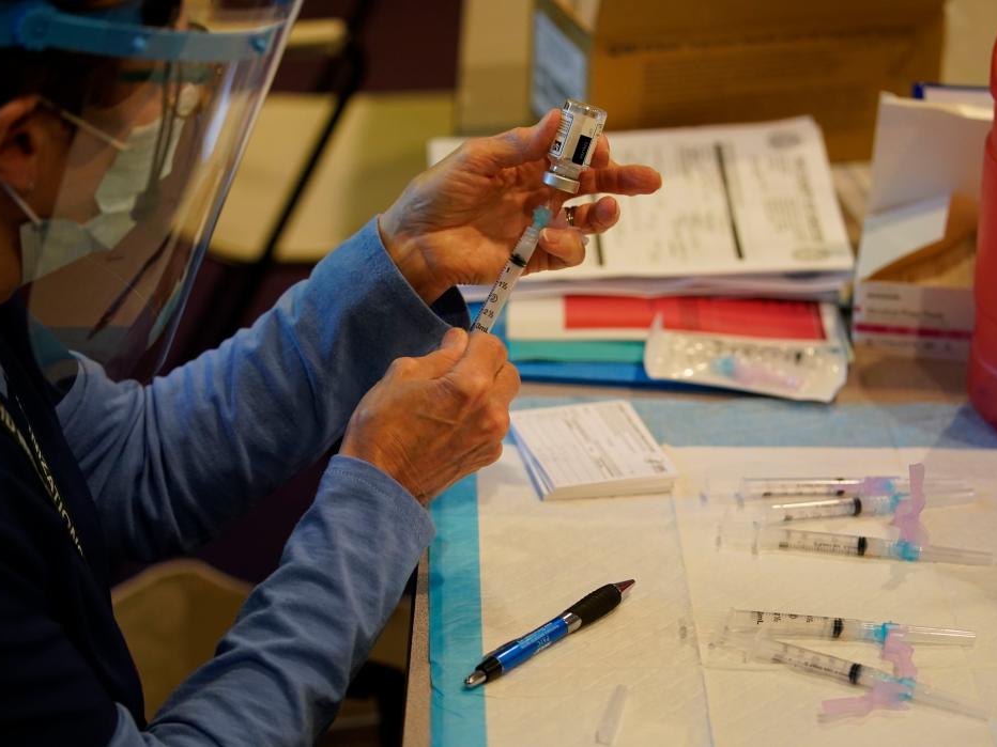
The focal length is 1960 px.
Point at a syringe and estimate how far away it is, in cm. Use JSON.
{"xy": [840, 627], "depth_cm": 115.4}
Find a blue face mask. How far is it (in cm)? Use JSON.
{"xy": [108, 199], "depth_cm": 105.0}
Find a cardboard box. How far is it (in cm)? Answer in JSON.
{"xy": [922, 230], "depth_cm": 144.8}
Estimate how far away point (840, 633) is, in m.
1.153
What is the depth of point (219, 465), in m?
1.278
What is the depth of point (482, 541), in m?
1.234
